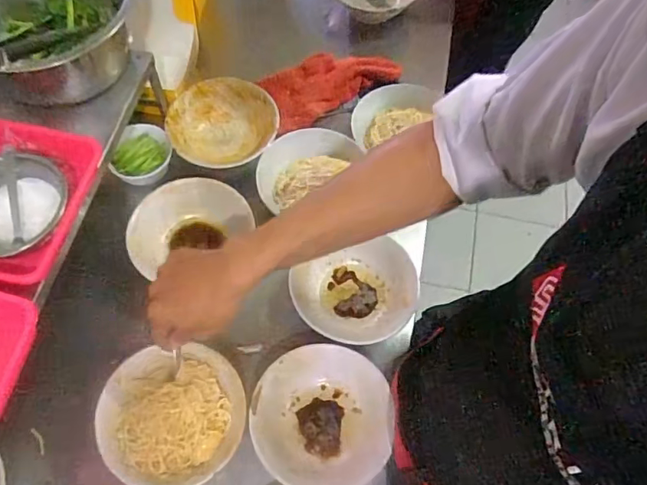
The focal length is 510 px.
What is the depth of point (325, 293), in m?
0.618
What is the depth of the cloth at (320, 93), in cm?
80.2
